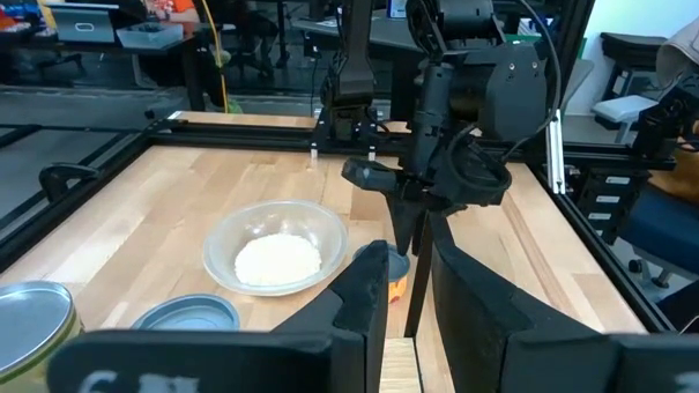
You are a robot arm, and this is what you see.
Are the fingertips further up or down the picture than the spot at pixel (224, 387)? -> Up.
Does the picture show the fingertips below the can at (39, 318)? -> Nope.
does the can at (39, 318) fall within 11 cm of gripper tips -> Nope.
